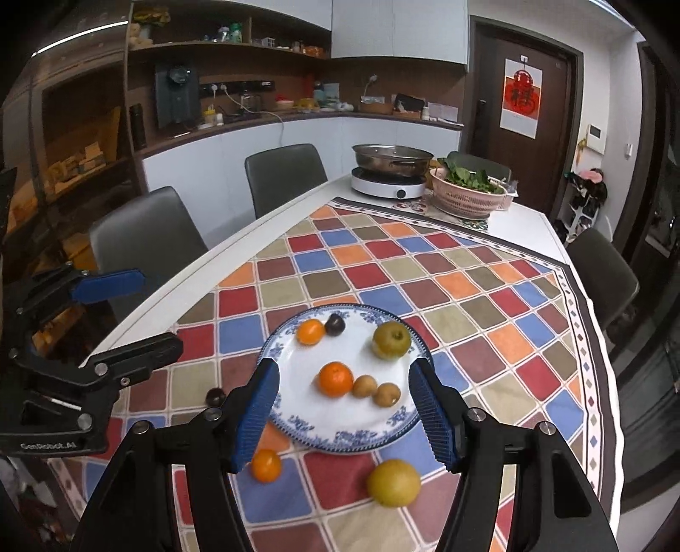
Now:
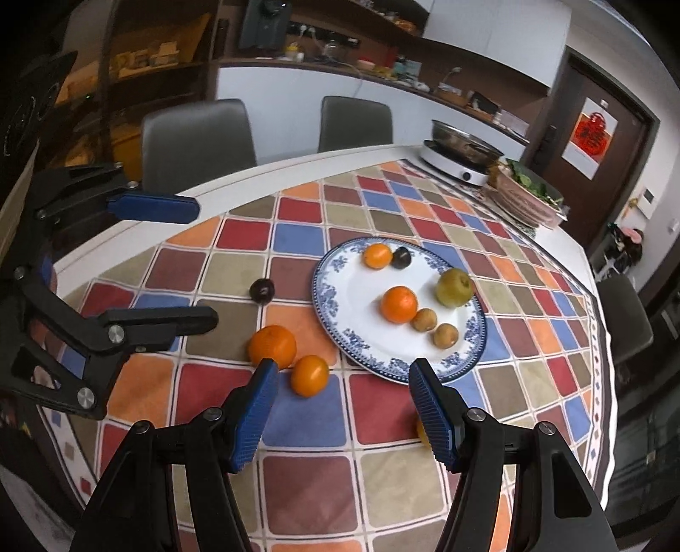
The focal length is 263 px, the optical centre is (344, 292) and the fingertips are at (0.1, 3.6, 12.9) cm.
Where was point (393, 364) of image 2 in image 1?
[338, 438]
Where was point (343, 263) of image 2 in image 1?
[280, 349]
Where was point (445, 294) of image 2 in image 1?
[381, 351]
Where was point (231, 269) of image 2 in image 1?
[189, 381]
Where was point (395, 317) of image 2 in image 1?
[333, 393]
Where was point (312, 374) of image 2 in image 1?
[268, 464]
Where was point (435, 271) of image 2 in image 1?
[373, 325]
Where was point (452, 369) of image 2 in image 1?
[399, 425]
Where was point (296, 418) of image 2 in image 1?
[264, 499]
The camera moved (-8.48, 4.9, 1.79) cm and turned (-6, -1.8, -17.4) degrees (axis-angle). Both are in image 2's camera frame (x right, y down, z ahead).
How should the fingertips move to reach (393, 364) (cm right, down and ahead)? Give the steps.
Match in image 1: (338, 438)
Lens distortion: too large to triangulate
Depth by eye ≈ 23.6 cm
Right of the camera ≈ 4.6 cm
Down from the camera ≈ 6.7 cm
From the fingertips = (right, down, depth) − fingertips = (4.6, 6.7, 23.6) − (0.1, 3.6, 12.9) = (4.5, 3.1, 10.7) cm
Would the fingertips close on that exact spot? no
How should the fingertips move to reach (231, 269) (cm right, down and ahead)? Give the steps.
Match in image 1: (189, 381)
Lens distortion: too large to triangulate
Depth by eye ≈ 28.4 cm
Right of the camera ≈ -13.1 cm
Down from the camera ≈ -2.7 cm
From the fingertips = (right, down, depth) − fingertips = (-13.1, -2.7, 28.4) − (0.1, 3.6, 12.9) = (-13.2, -6.3, 15.5) cm
Would the fingertips close on that exact spot? no
